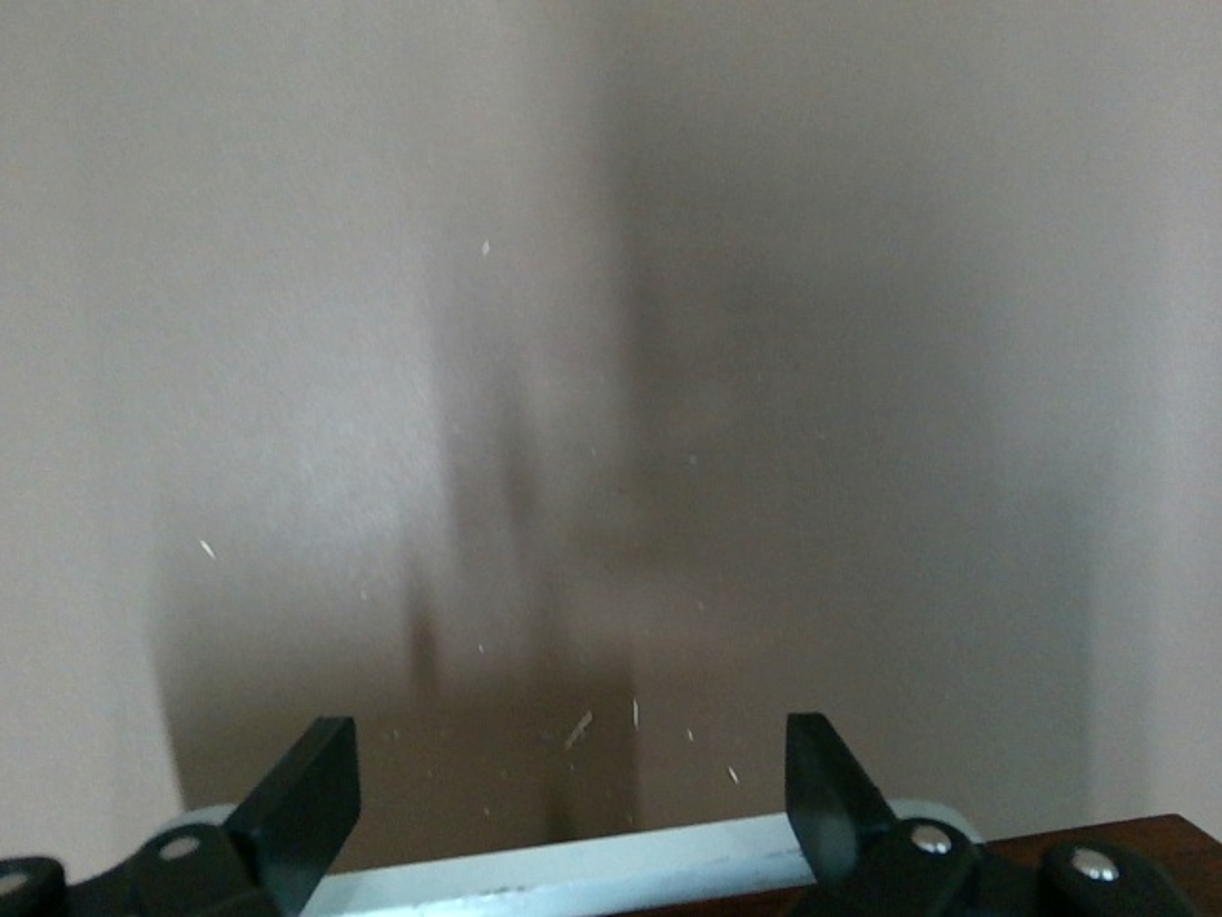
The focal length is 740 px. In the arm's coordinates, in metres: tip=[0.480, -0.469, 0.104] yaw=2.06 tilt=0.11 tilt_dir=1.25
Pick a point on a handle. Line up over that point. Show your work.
Handle: at (575, 866)
Where the gripper would land: (566, 586)
Offset right in the picture ~ 0.000 m
Offset up in the picture ~ -0.015 m
Picture right, in the arm's axes = (cos(yaw), sin(yaw)) = (cos(2.06), sin(2.06)) = (-0.470, 0.883)
Picture up, in the arm's axes = (-sin(yaw), cos(yaw)) = (-0.883, -0.470)
Move = offset right * picture right + offset up * picture up = 0.000 * (-0.470, 0.883) + (-0.015) * (-0.883, -0.470) = (0.013, 0.007) m
New position = tip + move = (0.480, -0.469) + (0.013, 0.007) = (0.493, -0.462) m
Length of the move = sqrt(0.013**2 + 0.007**2) = 0.015 m
Lined up before the move (within 0.02 m)? 0.015 < 0.02, so yes
